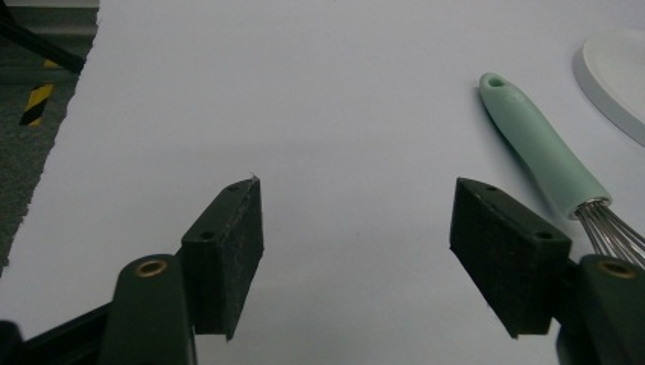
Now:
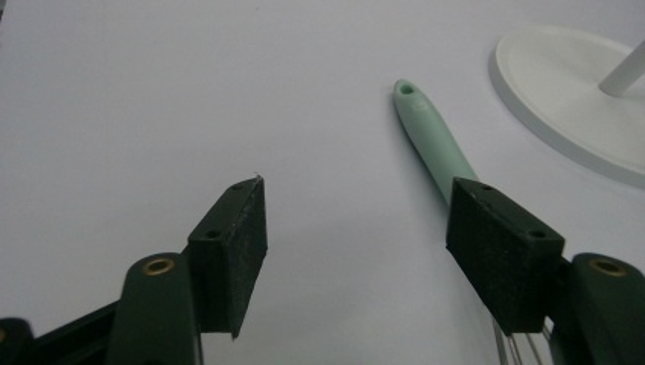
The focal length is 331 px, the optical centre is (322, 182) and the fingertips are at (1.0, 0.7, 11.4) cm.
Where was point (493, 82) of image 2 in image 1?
[579, 82]
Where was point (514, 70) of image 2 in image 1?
[604, 71]
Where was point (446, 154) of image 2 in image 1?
[547, 148]
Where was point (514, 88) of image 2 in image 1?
[607, 88]
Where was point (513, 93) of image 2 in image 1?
[605, 93]
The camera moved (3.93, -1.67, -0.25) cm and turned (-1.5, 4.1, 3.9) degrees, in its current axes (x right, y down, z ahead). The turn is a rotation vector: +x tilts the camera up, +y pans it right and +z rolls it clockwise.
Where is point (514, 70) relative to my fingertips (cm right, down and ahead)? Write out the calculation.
Match in image 1: (604, 71)
Lens distortion: small
Corrected for the turn = (604, 71) rotated by (1.5, -4.1, -3.9) degrees = (560, 50)
Disparity in x = 560 − 514 = 46 px
Pixels from centre = 560 − 322 = 238 px
Depth = (focal length × move right − pixels from centre × move ahead) ÷ disparity = (331 × 3.93 − 238 × (-0.25)) ÷ 46 = (1300.83 − (-59.5)) ÷ 46 = 1360.33 ÷ 46 = 29.6 cm
Right of the camera ≈ 17.3 cm
Down from the camera ≈ -10.1 cm
From the fingertips = (right, down, depth) − fingertips = (17.3, -10.1, 29.6) − (1.0, 0.7, 11.4) = (16.3, -10.8, 18.2) cm
If I closed now, would that point be between the fingertips? no
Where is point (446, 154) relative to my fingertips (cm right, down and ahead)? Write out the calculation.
Match in image 1: (547, 148)
Lens distortion: small
Corrected for the turn = (547, 148) rotated by (1.5, -4.1, -3.9) degrees = (512, 127)
Disparity in x = 512 − 446 = 66 px
Pixels from centre = 512 − 322 = 190 px
Depth = (focal length × move right − pixels from centre × move ahead) ÷ disparity = (331 × 3.93 − 190 × (-0.25)) ÷ 66 = (1300.83 − (-47.5)) ÷ 66 = 1348.33 ÷ 66 = 20.4 cm
Right of the camera = (x − centre x) × depth ÷ focal length = (446 − 322) × 20.4 ÷ 331 = 7.6 cm
Down from the camera = (y − centre y) × depth ÷ focal length = (154 − 182) × 20.4 ÷ 331 = -1.7 cm
From the fingertips = (right, down, depth) − fingertips = (7.6, -1.7, 20.4) − (1.0, 0.7, 11.4) = (6.6, -2.4, 9.0) cm
If I closed now, would that point be between the fingertips? no
